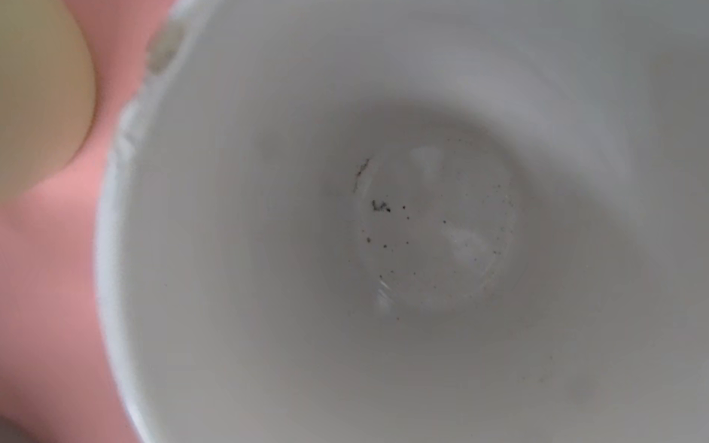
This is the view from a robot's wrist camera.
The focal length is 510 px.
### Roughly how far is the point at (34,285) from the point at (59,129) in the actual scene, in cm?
About 5.3 cm, straight-line.

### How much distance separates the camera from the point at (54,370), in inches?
I'd estimate 6.9 in.

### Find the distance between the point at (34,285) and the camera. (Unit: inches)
6.9 in or so.

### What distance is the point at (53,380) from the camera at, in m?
0.176 m from the camera.

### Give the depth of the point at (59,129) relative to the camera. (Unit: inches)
Depth: 5.8 in.

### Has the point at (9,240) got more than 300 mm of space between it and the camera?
No

